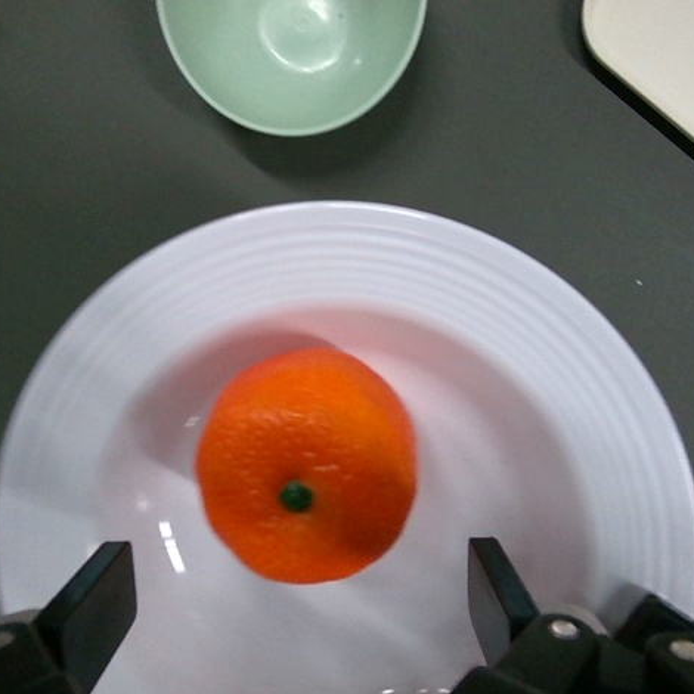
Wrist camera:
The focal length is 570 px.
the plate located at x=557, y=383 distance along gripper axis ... 2.5 cm
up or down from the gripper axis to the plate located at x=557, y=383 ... up
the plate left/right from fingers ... 8.1 cm to the right
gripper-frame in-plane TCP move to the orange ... 0.0 cm to the right and 3.2 cm up
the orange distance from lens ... 16.3 cm
